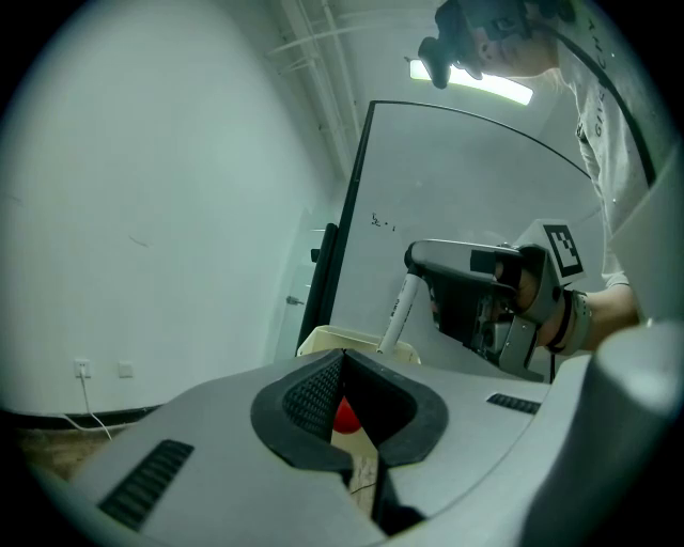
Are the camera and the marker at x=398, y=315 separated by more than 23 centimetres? no
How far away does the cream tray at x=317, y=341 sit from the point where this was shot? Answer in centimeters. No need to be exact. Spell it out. eighteen centimetres
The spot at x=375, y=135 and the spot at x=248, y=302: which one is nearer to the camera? the spot at x=375, y=135
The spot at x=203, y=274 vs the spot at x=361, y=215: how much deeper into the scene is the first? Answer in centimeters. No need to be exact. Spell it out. sixty-seven centimetres
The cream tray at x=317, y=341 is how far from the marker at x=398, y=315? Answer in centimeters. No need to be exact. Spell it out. ten centimetres
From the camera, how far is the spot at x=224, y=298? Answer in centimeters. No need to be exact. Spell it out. one hundred fourteen centimetres
